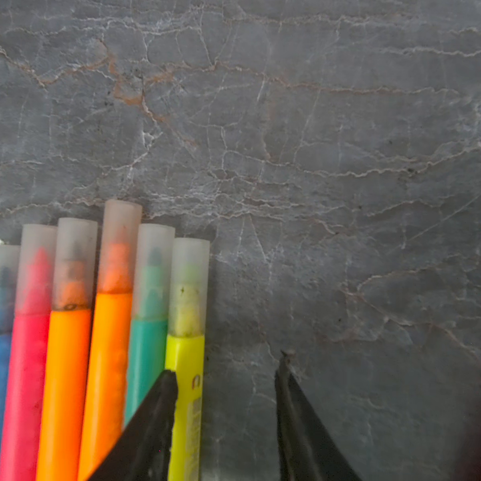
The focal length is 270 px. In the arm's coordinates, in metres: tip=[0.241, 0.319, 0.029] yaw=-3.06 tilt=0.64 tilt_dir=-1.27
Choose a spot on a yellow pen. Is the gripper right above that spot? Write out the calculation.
Yellow pen: at (187, 353)
Going straight down, the gripper lands at: (225, 369)
Error right in the picture: about -0.012 m
Error up in the picture: about 0.008 m
Picture right, in the arm's axes = (cos(yaw), sin(yaw)) = (cos(-3.06), sin(-3.06)) = (-0.997, -0.082)
Picture up, in the arm's axes = (-sin(yaw), cos(yaw)) = (0.082, -0.997)
Move = error right * picture right + error up * picture up = -0.012 * (-0.997, -0.082) + 0.008 * (0.082, -0.997) = (0.013, -0.007) m
Goal = tip + move = (0.241, 0.319) + (0.013, -0.007) = (0.254, 0.312) m
Distance to move = sqrt(0.013^2 + (-0.007)^2) = 0.015 m
Lined up (within 0.02 m)? 0.015 < 0.02, so yes
